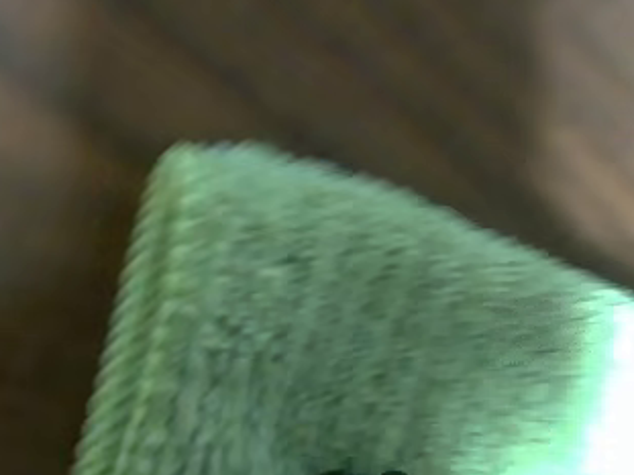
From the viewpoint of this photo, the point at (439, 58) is 11 cm away.
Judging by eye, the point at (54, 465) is 9 cm from the camera.
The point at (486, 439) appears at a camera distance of 11 cm.
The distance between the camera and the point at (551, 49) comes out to 12 cm.
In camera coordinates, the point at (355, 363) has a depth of 10 cm.
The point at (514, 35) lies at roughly 11 cm from the camera.
